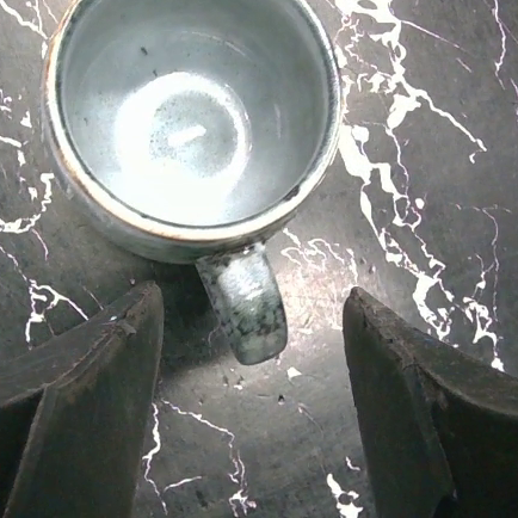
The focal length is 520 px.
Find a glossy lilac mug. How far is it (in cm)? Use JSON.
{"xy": [192, 99], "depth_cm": 18.0}
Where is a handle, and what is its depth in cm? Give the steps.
Position in the image: (238, 278)
Edge pixels: (218, 314), (280, 293)
Apparent size = √((280 - 218)² + (314 - 293)²) = 65 px
Physical size ≈ 1.9 cm
Distance = focal length · physical size / apparent size = 520 · 1.9 / 65 = 15.2 cm
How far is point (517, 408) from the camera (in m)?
0.06
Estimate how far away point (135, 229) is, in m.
0.14
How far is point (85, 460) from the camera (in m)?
0.08
